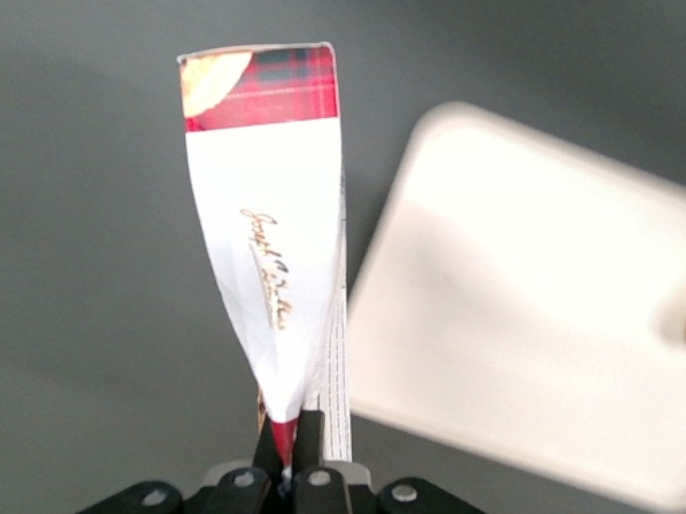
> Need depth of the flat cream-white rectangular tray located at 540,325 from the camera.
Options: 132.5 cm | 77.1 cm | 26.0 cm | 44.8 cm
44.8 cm
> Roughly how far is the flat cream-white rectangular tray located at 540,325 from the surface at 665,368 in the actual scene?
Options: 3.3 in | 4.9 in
4.9 in
